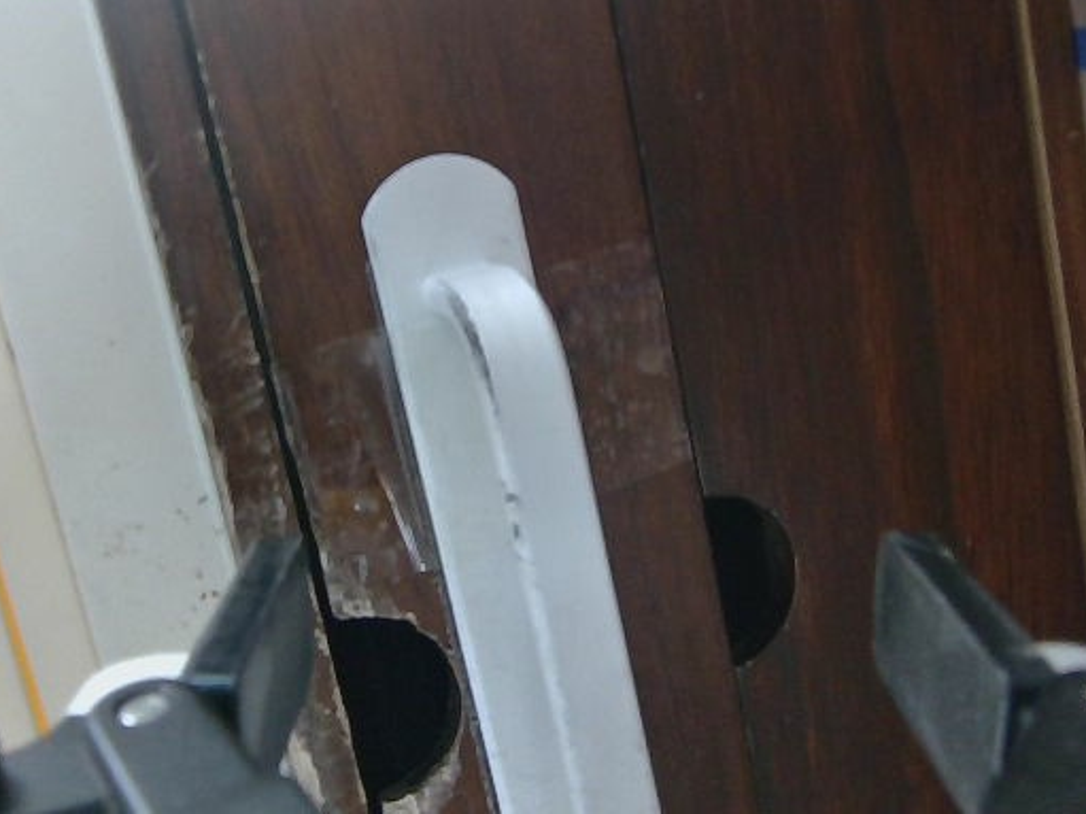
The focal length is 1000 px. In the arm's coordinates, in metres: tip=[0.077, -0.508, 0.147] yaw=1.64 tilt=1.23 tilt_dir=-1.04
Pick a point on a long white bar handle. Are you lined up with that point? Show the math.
Long white bar handle: at (485, 383)
Going straight down, the gripper lands at: (590, 541)
Offset right in the picture ≈ -0.019 m
Offset up in the picture ≈ 0.022 m
Picture right, in the arm's axes = (cos(yaw), sin(yaw)) = (cos(1.64), sin(1.64)) = (-0.069, 0.998)
Picture up, in the arm's axes = (-sin(yaw), cos(yaw)) = (-0.998, -0.069)
Move = offset right × picture right + offset up × picture up = -0.019 × (-0.069, 0.998) + 0.022 × (-0.998, -0.069) = (-0.021, -0.020) m
Goal = tip + move = (0.077, -0.508) + (-0.021, -0.020) = (0.056, -0.528) m
Length of the move = √((-0.021)² + (-0.020)²) = 0.029 m
Lined up (within 0.02 m)? 0.029 ≥ 0.02, so no
